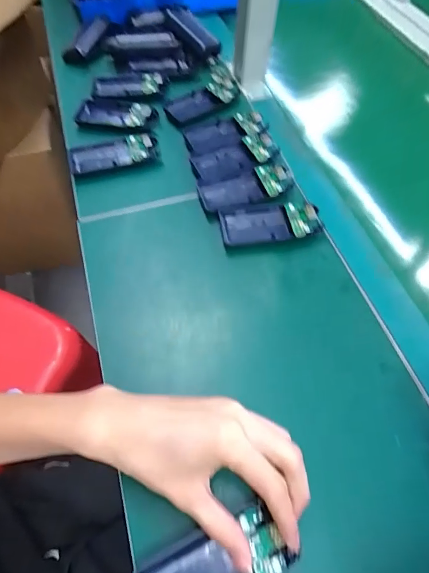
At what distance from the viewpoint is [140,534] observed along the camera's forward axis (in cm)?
26.3

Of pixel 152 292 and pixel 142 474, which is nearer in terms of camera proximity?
pixel 142 474

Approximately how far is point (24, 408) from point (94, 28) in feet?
2.12

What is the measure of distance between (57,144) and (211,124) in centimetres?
58.7

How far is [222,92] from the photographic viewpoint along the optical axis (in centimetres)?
50.6

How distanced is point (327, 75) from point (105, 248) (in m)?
1.53

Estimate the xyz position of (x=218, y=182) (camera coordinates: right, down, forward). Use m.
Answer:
(0.004, -0.116, 0.426)

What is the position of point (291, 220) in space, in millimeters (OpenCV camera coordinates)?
(78, -67, 389)

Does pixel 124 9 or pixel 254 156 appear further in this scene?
pixel 124 9

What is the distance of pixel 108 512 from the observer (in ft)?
1.37

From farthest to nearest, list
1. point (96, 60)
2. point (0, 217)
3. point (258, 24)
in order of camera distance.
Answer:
point (0, 217), point (258, 24), point (96, 60)

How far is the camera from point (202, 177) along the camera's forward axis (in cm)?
42.3

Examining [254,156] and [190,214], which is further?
[254,156]

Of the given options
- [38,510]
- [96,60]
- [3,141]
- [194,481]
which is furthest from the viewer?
[3,141]

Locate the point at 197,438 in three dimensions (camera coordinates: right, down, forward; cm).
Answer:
(-1.1, 9.3, 23.2)

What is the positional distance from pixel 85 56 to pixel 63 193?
0.48m

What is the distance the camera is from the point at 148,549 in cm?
25.4

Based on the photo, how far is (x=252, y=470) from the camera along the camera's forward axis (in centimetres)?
22.9

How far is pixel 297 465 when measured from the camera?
0.25 metres

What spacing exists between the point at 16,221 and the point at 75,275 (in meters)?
0.23

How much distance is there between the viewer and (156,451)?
0.23m

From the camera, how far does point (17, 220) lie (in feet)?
3.57

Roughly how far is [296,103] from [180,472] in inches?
76.52
